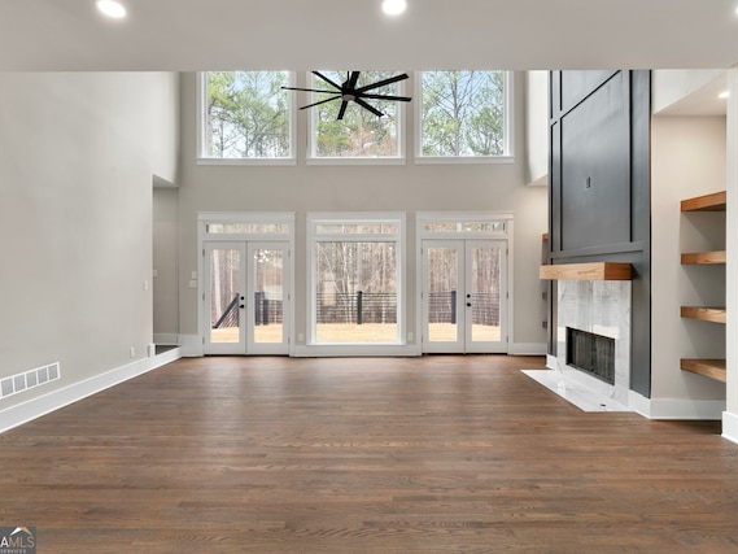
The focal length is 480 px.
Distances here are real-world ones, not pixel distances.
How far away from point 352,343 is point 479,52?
209 inches

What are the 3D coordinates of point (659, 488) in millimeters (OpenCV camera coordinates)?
(1645, 1197, 2702)

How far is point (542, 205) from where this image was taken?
775 cm

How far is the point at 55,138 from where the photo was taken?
4.56 metres

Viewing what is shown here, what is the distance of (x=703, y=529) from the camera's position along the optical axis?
2.27 m

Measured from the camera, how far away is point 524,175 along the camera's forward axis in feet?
25.4

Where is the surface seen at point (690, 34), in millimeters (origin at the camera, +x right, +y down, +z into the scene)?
(2001, -1509, 2968)

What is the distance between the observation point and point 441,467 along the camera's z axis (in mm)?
3008

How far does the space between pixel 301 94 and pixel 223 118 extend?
4.48 ft

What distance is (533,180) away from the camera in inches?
293

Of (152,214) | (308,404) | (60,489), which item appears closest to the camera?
(60,489)

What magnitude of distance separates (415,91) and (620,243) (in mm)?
4585

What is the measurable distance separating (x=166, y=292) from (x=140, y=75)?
3306 millimetres

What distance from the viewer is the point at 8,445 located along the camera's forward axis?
3408mm

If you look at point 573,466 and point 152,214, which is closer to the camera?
point 573,466

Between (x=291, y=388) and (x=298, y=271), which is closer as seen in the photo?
(x=291, y=388)

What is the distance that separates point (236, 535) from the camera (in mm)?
2224

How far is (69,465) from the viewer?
305 cm

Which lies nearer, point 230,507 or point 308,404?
point 230,507

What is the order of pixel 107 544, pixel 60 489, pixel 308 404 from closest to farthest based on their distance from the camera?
1. pixel 107 544
2. pixel 60 489
3. pixel 308 404

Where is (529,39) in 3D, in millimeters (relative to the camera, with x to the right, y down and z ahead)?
(1029, -1519, 3052)

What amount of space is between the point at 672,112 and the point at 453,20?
238cm

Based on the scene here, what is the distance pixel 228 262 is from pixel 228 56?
4.84m
